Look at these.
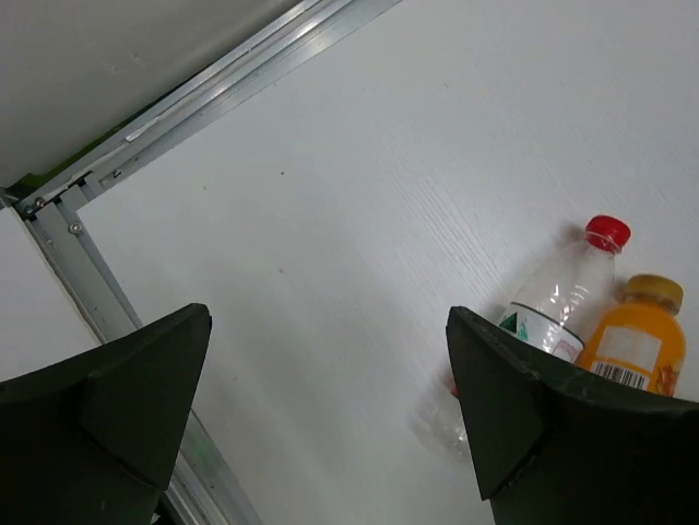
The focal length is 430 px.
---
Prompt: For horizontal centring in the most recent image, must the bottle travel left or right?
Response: Left.

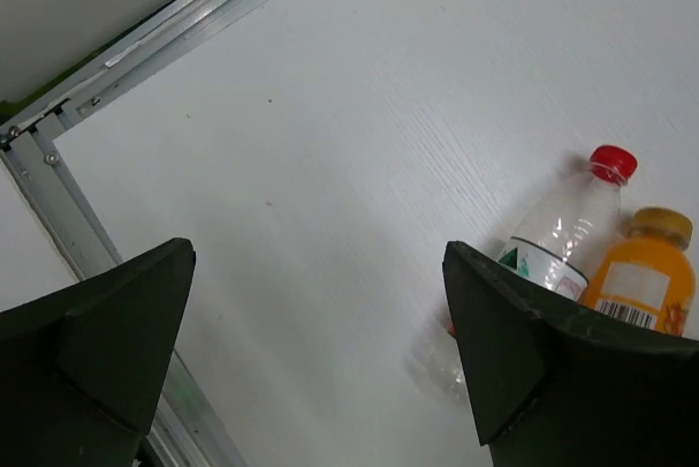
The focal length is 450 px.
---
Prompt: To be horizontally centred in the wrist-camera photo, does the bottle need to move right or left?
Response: Left.

